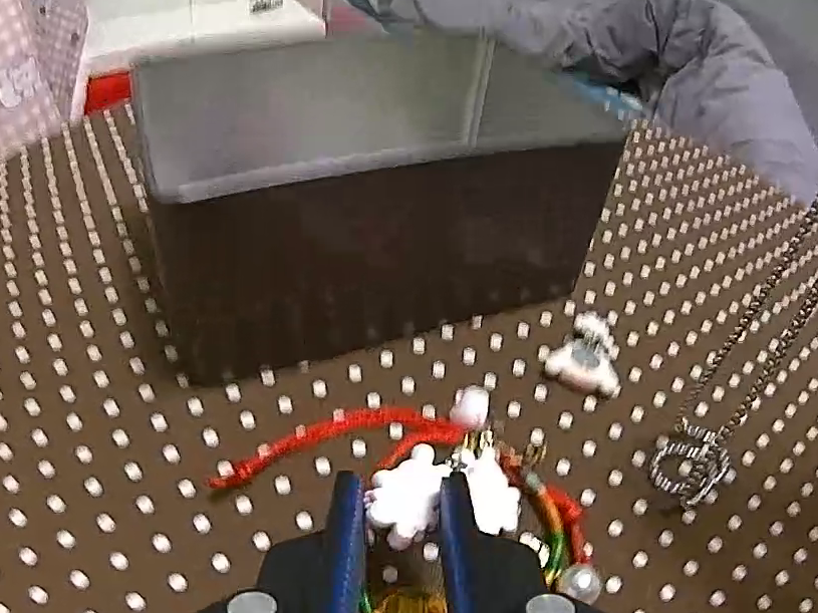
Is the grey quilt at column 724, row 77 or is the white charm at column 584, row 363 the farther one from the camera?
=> grey quilt
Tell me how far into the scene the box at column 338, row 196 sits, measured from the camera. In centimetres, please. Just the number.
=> 14.8
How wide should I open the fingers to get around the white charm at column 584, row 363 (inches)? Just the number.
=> 0.8
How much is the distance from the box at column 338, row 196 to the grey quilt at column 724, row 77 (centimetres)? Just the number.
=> 90.5
